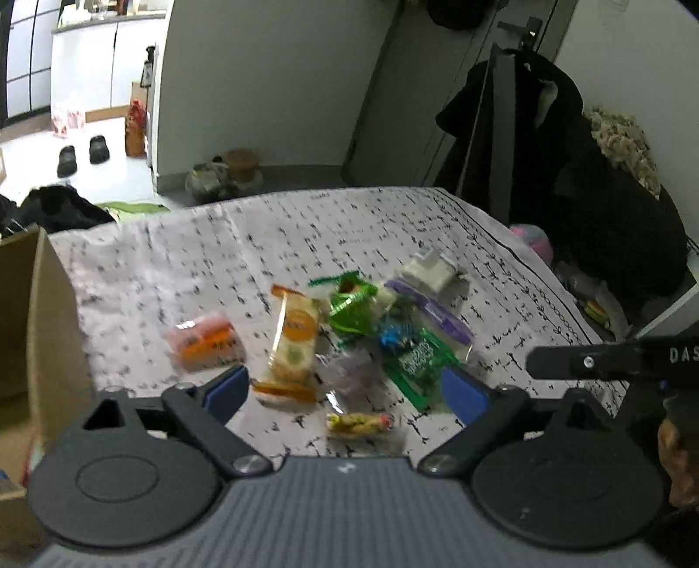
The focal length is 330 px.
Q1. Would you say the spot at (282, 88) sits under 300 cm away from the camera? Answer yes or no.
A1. yes

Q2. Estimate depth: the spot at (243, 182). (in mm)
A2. 1202 mm

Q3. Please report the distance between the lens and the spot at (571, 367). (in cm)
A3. 13 cm

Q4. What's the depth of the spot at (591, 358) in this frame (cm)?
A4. 13 cm

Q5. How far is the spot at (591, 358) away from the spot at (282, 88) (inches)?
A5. 54 in

